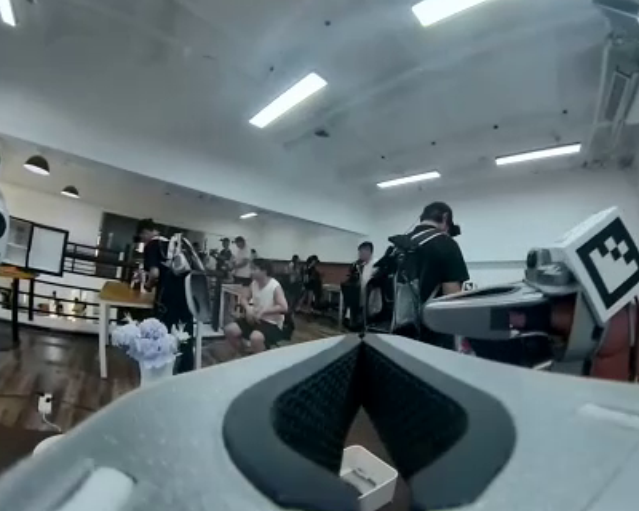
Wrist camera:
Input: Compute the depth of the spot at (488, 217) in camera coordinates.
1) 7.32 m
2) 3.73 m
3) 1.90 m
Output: 2)
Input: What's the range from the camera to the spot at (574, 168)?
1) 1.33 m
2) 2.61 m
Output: 2)
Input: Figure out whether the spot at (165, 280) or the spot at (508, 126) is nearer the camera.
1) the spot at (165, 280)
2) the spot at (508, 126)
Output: 1)
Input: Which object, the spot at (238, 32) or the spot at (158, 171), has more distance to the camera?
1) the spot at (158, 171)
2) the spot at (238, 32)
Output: 1)
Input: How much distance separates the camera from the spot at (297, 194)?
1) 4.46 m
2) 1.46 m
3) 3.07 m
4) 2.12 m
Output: 1)
